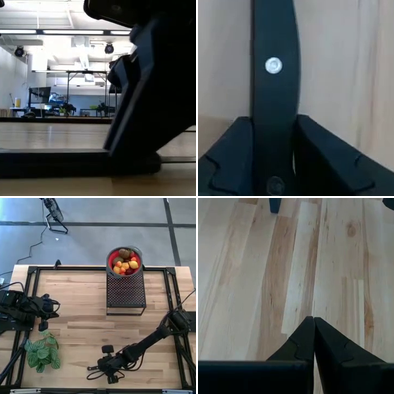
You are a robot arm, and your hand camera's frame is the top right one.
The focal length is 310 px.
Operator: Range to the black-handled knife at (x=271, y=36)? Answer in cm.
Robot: 10.1 centimetres.
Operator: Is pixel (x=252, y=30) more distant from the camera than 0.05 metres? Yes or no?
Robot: yes
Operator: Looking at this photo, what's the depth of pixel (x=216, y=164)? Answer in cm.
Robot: 6.9 centimetres, roughly.
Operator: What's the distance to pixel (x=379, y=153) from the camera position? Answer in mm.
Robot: It's 109 millimetres away.
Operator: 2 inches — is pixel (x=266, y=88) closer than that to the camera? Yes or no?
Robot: no
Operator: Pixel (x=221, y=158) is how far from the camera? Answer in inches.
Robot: I'd estimate 2.8 inches.
